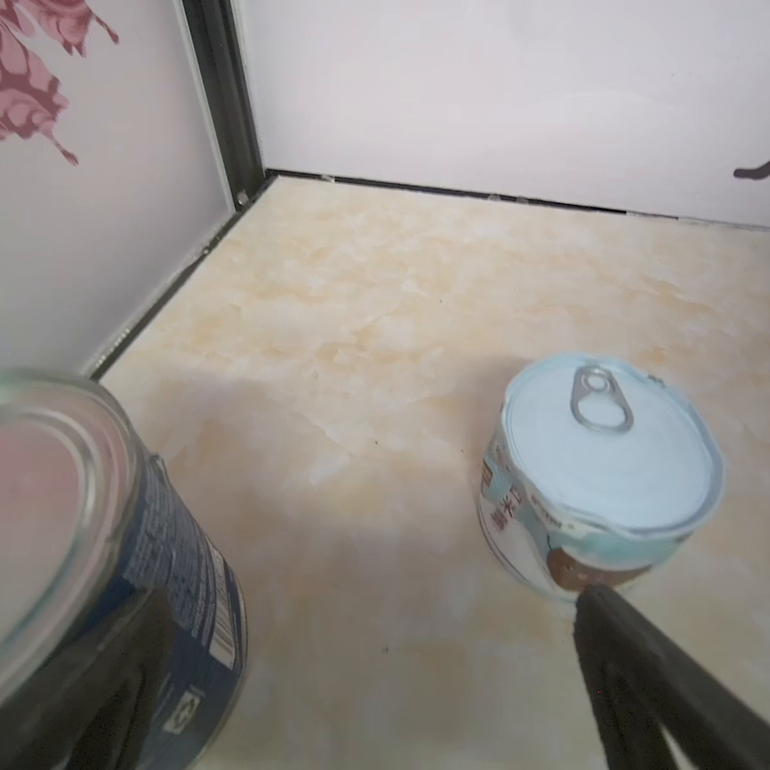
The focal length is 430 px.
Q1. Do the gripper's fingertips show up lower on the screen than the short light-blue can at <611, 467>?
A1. Yes.

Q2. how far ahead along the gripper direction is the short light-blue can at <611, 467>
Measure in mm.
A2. Looks like 60mm.

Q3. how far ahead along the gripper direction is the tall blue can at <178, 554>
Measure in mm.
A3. Looks like 29mm.

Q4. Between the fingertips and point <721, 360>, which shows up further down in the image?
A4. The fingertips are further down in the image.

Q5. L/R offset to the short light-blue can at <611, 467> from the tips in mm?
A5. 89mm to the right, approximately.

